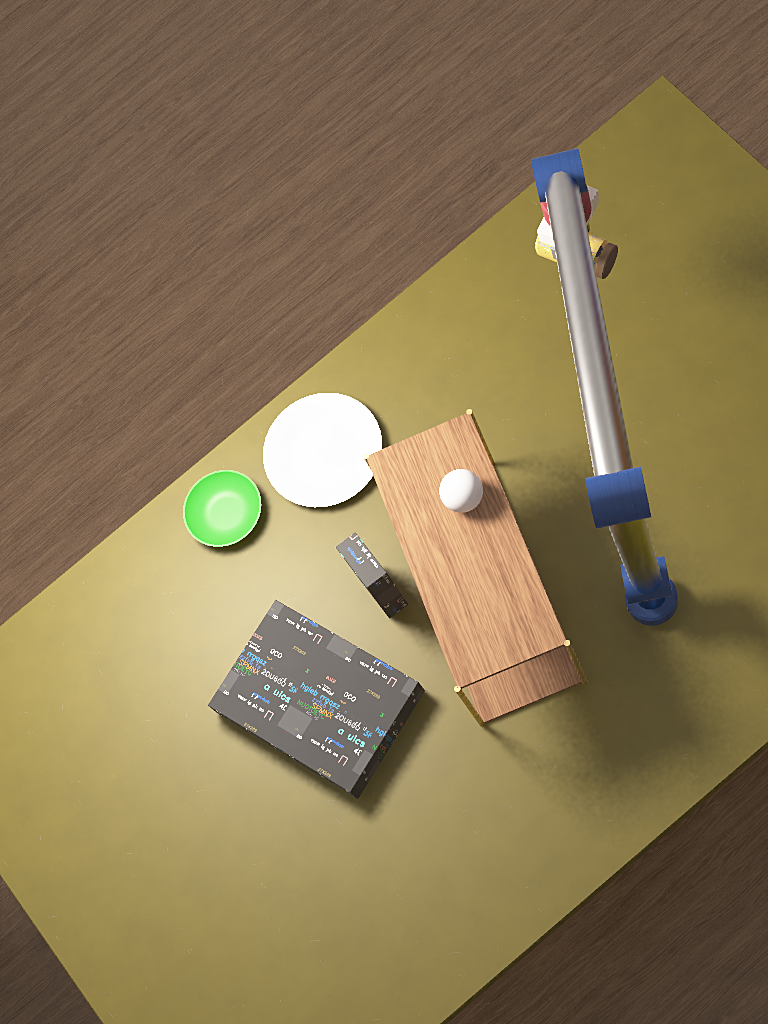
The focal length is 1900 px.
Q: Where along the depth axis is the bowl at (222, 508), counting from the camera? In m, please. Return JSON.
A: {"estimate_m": 3.26}
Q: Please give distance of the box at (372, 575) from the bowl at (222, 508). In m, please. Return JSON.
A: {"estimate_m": 0.40}
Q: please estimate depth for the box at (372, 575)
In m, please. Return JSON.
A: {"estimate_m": 2.98}
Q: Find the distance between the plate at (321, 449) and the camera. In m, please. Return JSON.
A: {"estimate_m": 3.26}
